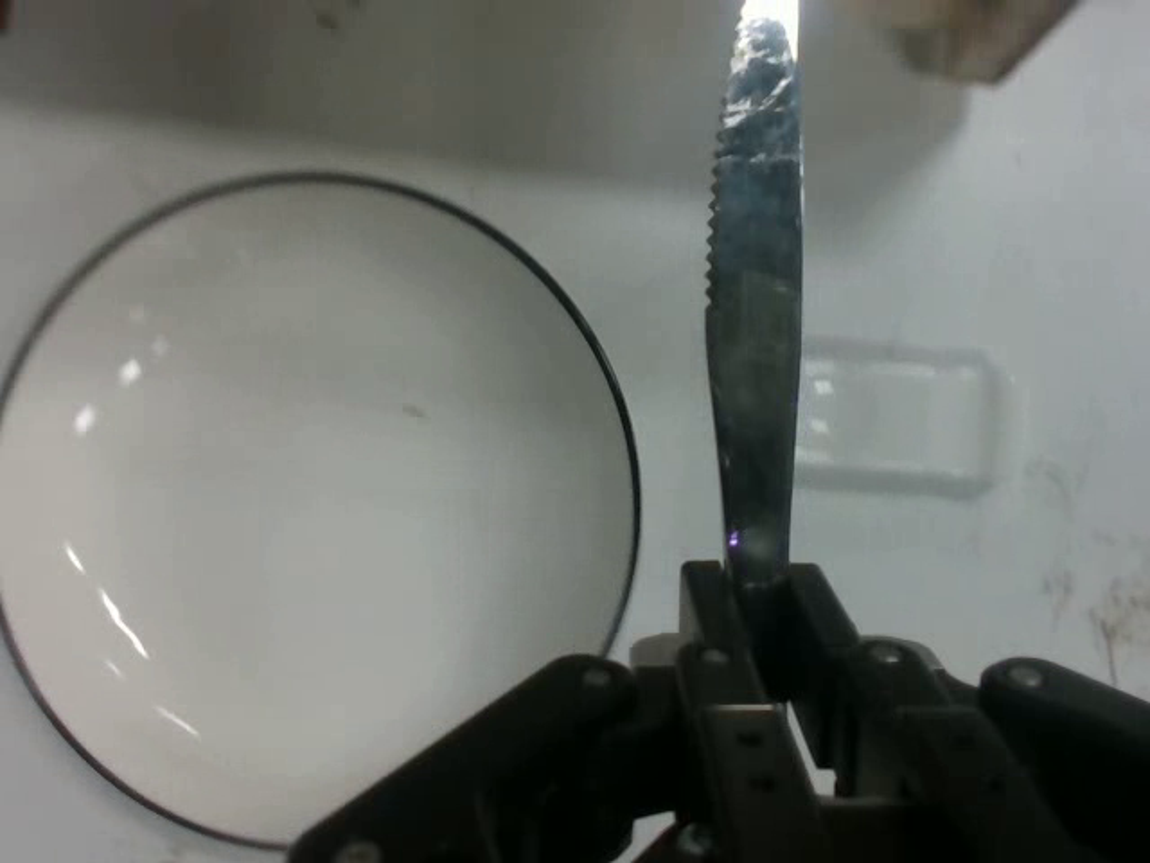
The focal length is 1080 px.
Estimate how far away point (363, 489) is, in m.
0.318
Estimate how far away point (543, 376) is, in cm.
31.6
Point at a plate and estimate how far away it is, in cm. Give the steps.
Pixel: (320, 468)
Edge pixels: (15, 652), (576, 309)
Apparent size = sqrt((576 - 15)^2 + (652 - 309)^2) = 658 px
Real size: about 18.4 cm
Depth = focal length * real size / apparent size = 1080 * 18.4 / 658 = 30.2 cm
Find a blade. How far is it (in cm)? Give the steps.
Pixel: (757, 223)
Edge pixels: (709, 290), (800, 291)
Apparent size = sqrt((800 - 709)^2 + (291 - 290)^2) = 91 px
Real size: about 1.4 cm
Depth = focal length * real size / apparent size = 1080 * 1.4 / 91 = 16.6 cm
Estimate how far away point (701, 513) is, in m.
0.316
